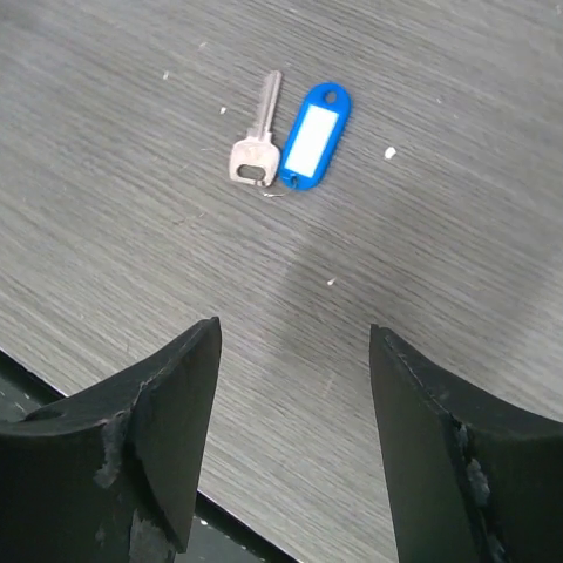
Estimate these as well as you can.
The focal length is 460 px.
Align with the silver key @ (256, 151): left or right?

left

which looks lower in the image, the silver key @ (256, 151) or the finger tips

the finger tips

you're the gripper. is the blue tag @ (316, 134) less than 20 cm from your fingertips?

yes

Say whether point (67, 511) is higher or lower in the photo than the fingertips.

lower

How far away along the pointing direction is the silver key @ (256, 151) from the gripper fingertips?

9.8 cm

